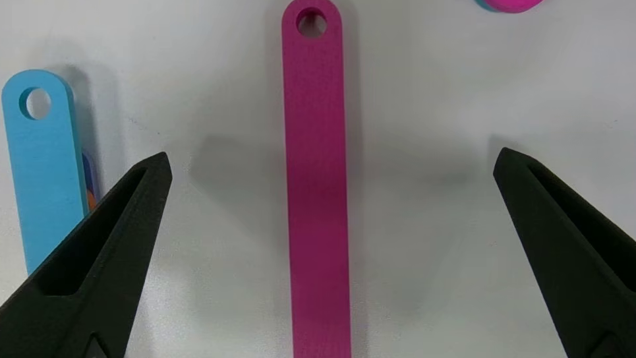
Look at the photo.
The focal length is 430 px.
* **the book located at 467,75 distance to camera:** can't see any book
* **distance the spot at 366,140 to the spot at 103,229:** 78 millimetres
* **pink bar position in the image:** 316,204
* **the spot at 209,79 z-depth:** 132 millimetres
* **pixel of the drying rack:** no drying rack in view
